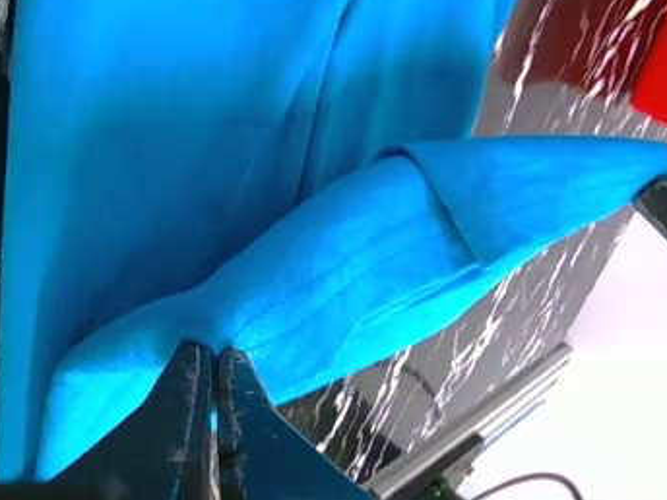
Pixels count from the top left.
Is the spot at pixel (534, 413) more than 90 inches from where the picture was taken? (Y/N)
N
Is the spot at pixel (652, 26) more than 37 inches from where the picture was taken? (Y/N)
N
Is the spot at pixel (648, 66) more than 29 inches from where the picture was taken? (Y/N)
N
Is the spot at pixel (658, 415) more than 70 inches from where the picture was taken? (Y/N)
N
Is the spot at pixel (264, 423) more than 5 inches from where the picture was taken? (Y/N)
N
